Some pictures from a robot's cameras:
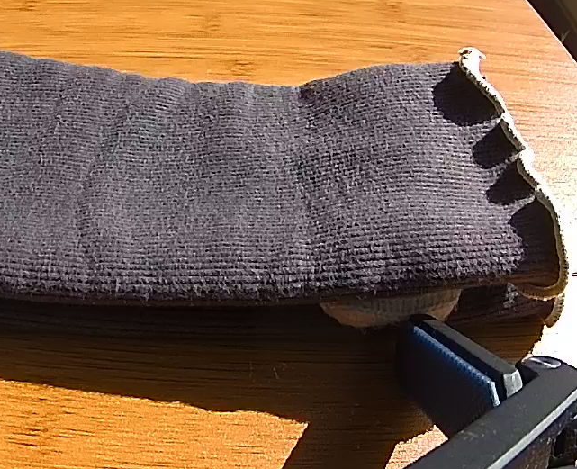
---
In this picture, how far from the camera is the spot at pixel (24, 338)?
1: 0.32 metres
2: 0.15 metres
2
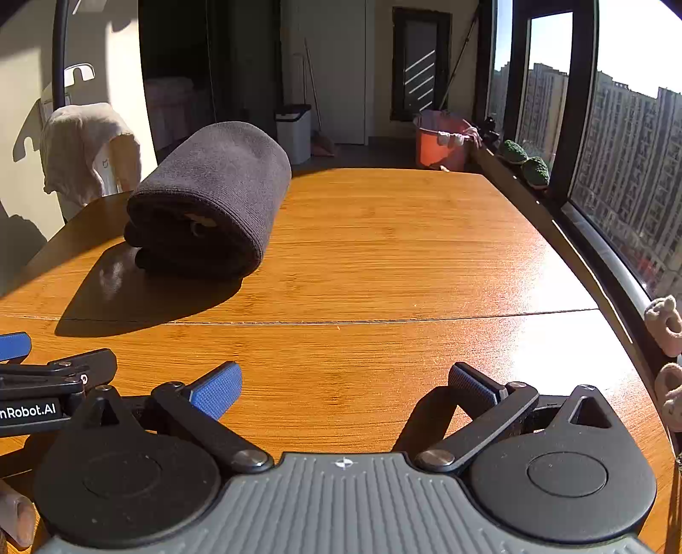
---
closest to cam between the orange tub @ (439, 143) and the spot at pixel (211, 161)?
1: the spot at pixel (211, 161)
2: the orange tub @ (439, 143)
1
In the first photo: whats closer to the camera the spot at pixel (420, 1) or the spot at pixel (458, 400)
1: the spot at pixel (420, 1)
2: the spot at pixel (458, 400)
2
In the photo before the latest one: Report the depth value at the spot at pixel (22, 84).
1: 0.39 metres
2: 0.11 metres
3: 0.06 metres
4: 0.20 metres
4
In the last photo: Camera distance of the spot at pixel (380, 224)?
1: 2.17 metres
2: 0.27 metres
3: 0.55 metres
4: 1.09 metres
2
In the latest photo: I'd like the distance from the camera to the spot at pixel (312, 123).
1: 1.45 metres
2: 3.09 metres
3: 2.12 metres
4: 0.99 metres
3
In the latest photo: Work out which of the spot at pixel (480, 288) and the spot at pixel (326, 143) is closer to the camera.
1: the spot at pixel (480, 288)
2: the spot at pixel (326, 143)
1
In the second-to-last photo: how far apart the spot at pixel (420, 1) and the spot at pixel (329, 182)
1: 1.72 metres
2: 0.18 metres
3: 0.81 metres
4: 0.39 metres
2
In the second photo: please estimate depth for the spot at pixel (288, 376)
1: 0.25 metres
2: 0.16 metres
2
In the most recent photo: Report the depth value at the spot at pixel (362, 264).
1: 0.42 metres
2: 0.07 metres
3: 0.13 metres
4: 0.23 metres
4
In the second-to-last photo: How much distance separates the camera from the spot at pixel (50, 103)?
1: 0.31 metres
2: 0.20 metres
2
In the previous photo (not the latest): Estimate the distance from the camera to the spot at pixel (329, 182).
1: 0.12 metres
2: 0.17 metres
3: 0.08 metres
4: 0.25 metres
2
